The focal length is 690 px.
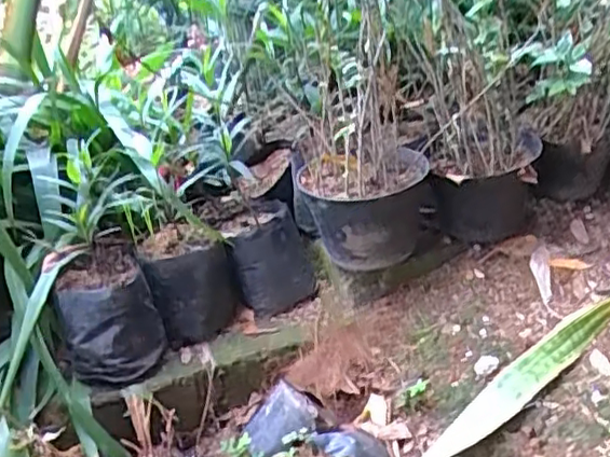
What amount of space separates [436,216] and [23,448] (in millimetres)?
605

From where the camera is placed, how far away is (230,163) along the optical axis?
102.8cm

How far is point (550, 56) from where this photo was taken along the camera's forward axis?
100.8 centimetres

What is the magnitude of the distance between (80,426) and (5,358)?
130 mm

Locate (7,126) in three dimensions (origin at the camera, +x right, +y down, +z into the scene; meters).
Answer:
(-0.513, -0.176, 1.191)

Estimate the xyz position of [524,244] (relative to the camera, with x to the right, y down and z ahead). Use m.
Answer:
(0.318, 0.023, 1.009)

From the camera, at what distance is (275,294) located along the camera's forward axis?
3.442ft

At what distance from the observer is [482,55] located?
0.983 meters

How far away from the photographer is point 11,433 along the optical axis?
2.582 feet

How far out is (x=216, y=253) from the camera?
3.228ft

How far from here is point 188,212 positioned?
106.9 cm

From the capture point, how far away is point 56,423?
887mm

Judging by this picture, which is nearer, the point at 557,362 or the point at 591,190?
the point at 557,362

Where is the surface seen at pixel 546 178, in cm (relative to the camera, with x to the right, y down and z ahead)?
(36.9, -7.7, 106.4)

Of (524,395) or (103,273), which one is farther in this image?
(103,273)

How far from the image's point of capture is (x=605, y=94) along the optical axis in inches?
39.39

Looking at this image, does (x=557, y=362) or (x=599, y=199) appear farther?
(x=599, y=199)

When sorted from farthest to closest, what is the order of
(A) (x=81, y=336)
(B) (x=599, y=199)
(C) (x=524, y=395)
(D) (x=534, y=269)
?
(B) (x=599, y=199)
(D) (x=534, y=269)
(A) (x=81, y=336)
(C) (x=524, y=395)

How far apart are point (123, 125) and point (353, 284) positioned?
412 mm

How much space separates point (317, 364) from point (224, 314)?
186mm

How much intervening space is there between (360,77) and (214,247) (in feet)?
1.026

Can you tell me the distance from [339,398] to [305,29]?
56.9 centimetres

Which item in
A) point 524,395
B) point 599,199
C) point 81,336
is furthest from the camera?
point 599,199
